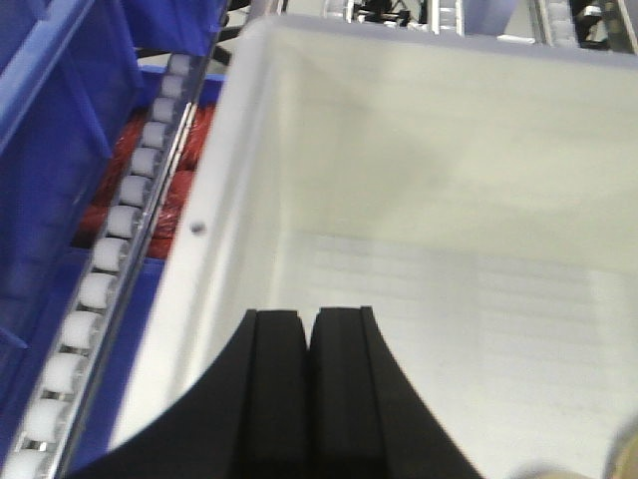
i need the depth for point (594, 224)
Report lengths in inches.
14.5
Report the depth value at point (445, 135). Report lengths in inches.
12.1
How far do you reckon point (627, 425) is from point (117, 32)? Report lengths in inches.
21.3
